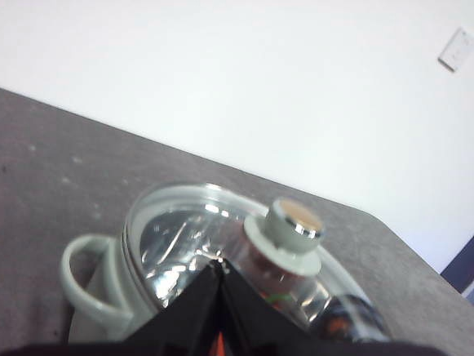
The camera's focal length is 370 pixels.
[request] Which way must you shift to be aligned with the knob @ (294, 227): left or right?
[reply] Right.
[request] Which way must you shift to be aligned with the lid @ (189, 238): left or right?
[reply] Left.
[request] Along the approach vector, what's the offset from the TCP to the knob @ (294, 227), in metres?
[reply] 0.127 metres.
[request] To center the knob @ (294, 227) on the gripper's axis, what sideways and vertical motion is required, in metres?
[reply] 0.054 metres right, 0.043 metres down.
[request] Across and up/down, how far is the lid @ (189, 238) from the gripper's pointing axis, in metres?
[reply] 0.029 metres left, 0.096 metres down.
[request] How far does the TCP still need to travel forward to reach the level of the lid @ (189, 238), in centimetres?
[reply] 21.5 centimetres.
